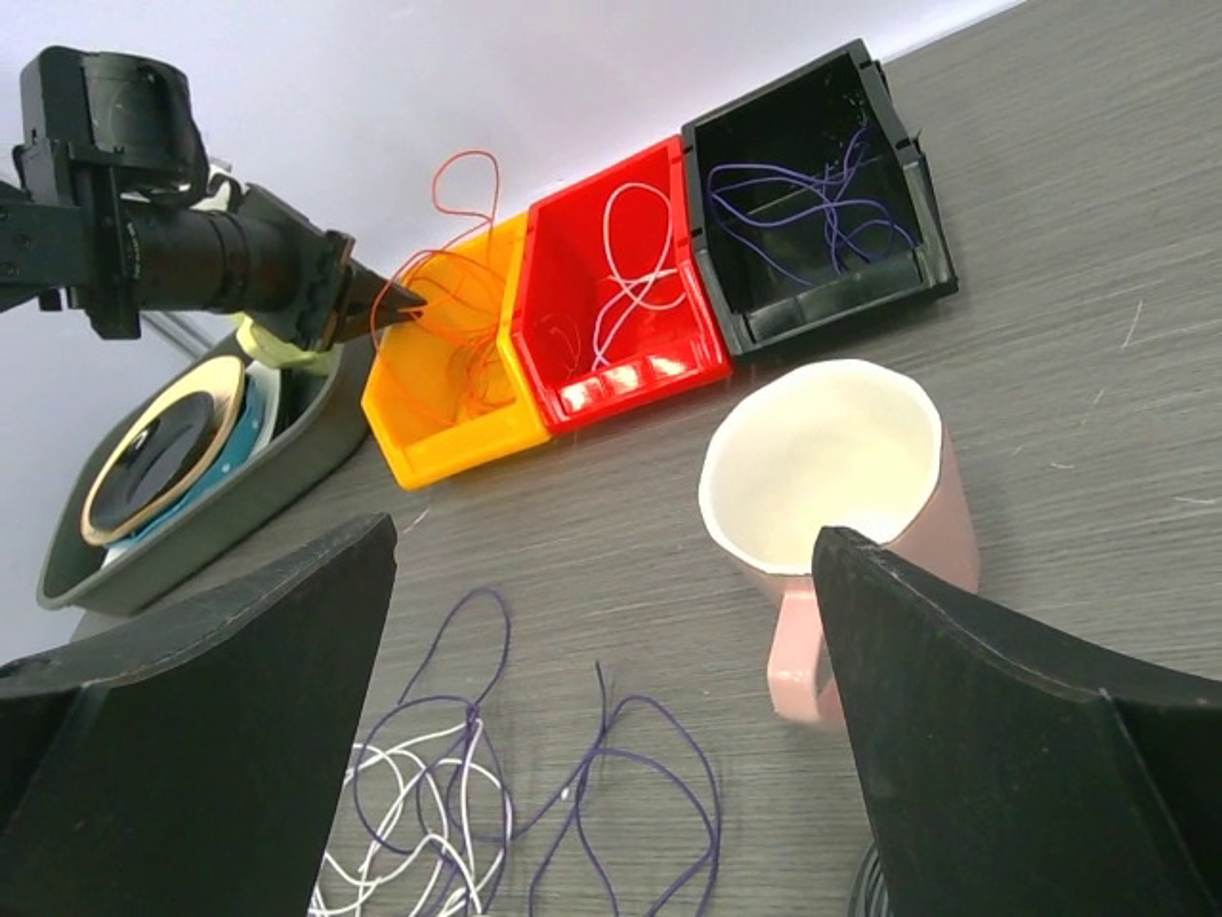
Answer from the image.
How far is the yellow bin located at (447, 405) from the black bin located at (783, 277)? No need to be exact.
Approx. 260 millimetres
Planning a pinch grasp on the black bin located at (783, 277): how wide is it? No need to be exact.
Approx. 121 millimetres
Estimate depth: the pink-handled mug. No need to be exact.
Approx. 278 millimetres
